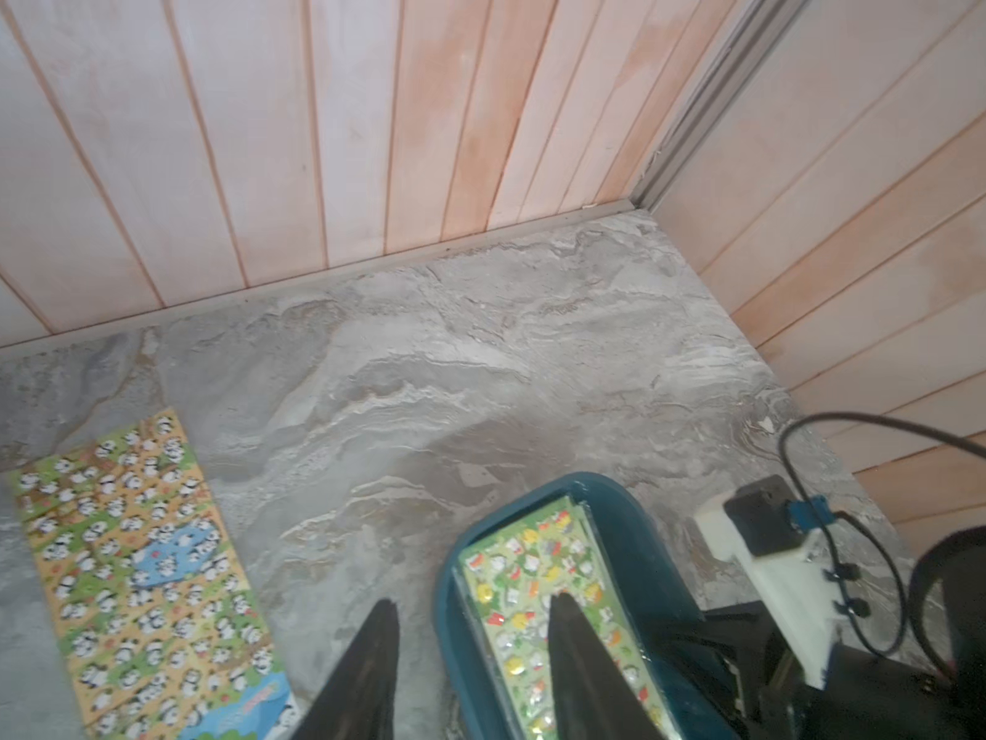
Prompt: lateral offset of the panda sheet seen at (143, 563) from the gripper fingers?
Response: 8.4 inches to the left.

Prompt: Forward distance along the gripper's axis, fingertips to the panda sheet seen at (143, 563)?
Response: 4.9 inches.

